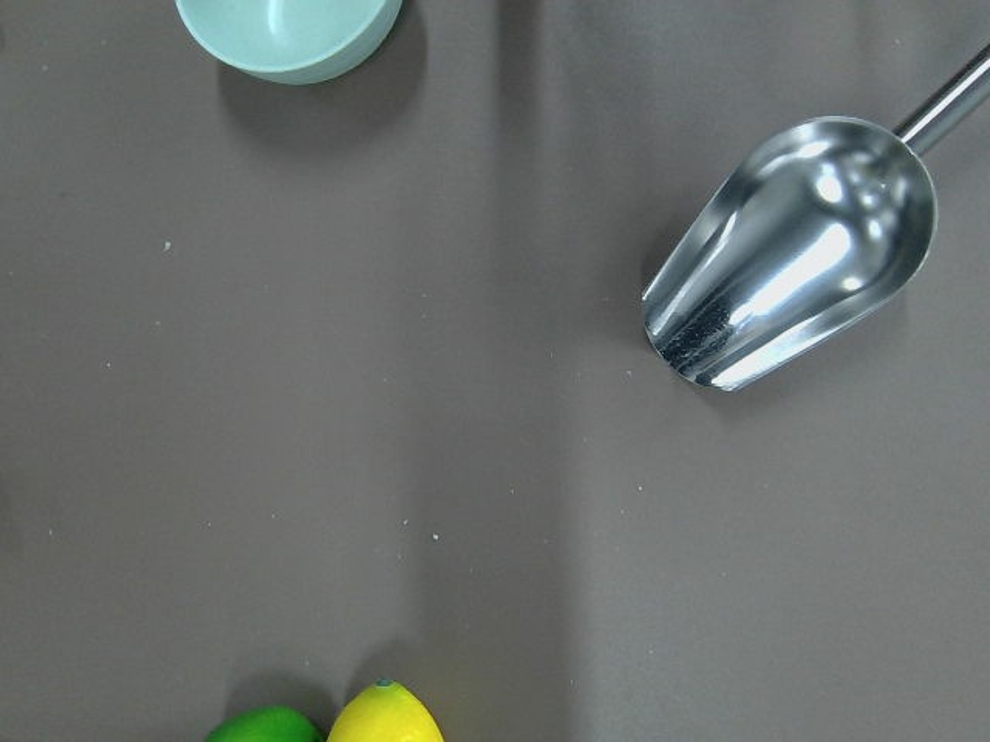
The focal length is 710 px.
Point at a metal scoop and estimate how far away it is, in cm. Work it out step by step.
Location: (820, 228)
Opposite edges: (783, 132), (882, 302)
Apparent size = sqrt((882 - 783)^2 + (302 - 132)^2) = 197 px
Actual size ≈ 9.7 cm
Depth = focal length * actual size / apparent size = 710 * 9.7 / 197 = 35.0 cm
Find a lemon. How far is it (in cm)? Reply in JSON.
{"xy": [382, 711], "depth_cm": 36.6}
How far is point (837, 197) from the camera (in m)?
0.355
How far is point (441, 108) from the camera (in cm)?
42.3
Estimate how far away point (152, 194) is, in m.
0.454
